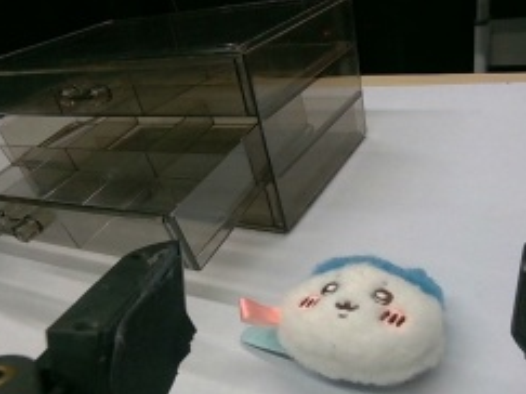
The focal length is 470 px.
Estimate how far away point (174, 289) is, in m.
0.089
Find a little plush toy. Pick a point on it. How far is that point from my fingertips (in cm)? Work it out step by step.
Where the fingertips would meet: pixel (345, 275), depth ≈ 11.2 cm
Little plush toy: pixel (356, 323), depth ≈ 16.4 cm
Ahead = object depth - fingertip depth = 16.4 - 11.2 = 5.2 cm
Right of the fingertips ≈ 0.8 cm
Down from the fingertips ≈ 2.1 cm
Distance = √(ahead² + right² + down²) = √(5.2² + 0.8² + 2.1²) = 5.7 cm
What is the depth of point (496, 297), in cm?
20.4
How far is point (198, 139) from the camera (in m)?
0.258
